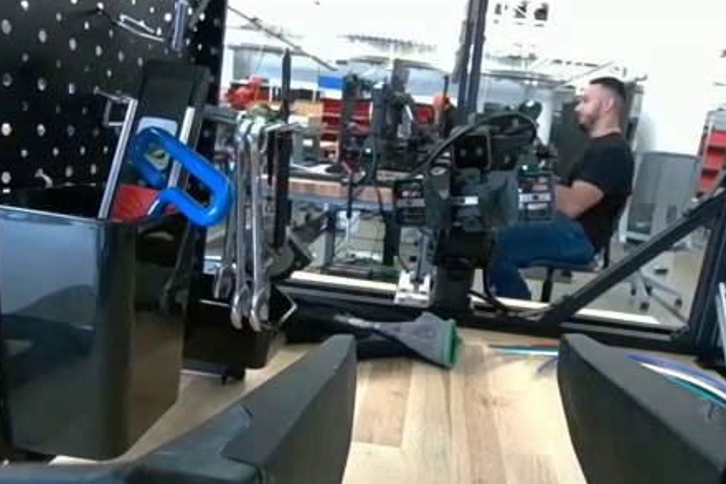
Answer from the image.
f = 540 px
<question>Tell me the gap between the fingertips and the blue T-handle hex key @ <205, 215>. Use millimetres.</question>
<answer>187</answer>
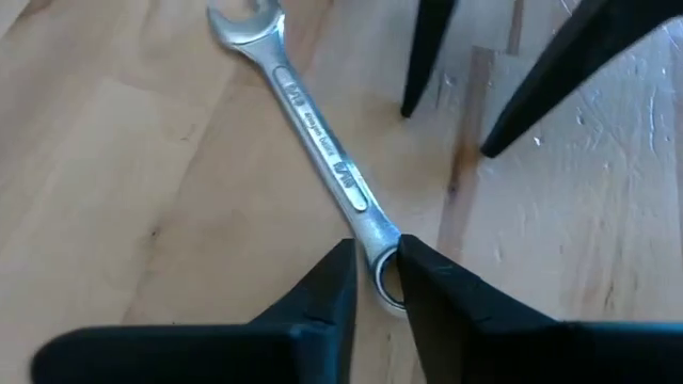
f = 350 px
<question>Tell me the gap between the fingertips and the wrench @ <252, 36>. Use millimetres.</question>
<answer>92</answer>
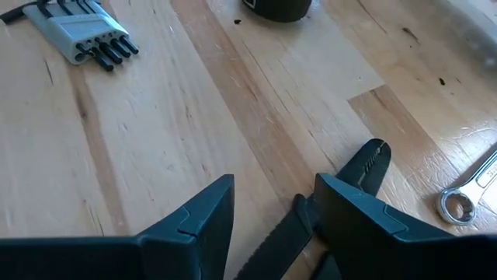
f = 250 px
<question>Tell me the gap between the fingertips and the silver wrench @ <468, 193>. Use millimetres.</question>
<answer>144</answer>
